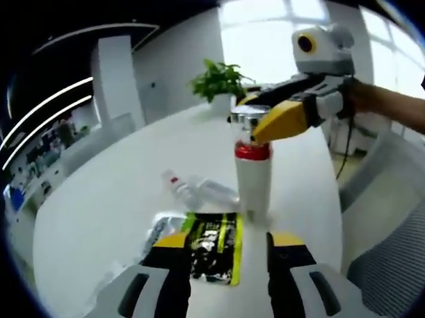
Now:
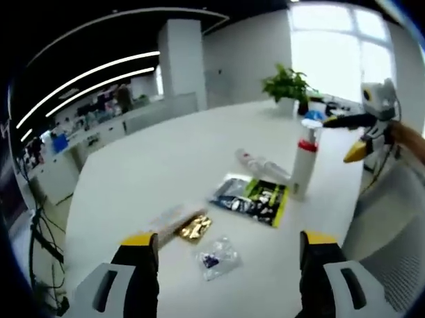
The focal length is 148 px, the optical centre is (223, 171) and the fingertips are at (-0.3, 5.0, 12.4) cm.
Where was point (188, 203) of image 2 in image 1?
[118, 266]
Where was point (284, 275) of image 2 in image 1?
out of view
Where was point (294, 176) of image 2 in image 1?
[244, 197]
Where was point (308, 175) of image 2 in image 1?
[265, 188]
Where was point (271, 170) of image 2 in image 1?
[211, 193]
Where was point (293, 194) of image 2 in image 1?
[250, 223]
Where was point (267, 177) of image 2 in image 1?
[207, 205]
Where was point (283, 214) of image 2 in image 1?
[241, 259]
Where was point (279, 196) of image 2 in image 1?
[231, 232]
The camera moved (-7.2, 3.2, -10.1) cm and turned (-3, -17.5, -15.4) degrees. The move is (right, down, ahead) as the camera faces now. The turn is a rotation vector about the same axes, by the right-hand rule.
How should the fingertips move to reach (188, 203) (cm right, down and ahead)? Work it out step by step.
Same point in image 1: (118, 266)
Lens distortion: too large to triangulate
Depth ≈ 30.1 cm
Right of the camera ≈ -7.4 cm
Down from the camera ≈ 6.9 cm
From the fingertips = (right, down, depth) − fingertips = (-7.4, 6.9, 30.1) − (-0.3, 5.0, 12.4) = (-7.1, 1.9, 17.7) cm
Would closing now pinch that exact spot? no
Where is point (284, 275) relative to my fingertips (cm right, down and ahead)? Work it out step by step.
Same point in image 1: out of view, so can't triangulate
Depth ≈ 16.6 cm
Right of the camera ≈ 9.1 cm
Down from the camera ≈ 15.6 cm
From the fingertips = (right, down, depth) − fingertips = (9.1, 15.6, 16.6) − (-0.3, 5.0, 12.4) = (9.4, 10.6, 4.2) cm
Would closing now pinch that exact spot? no
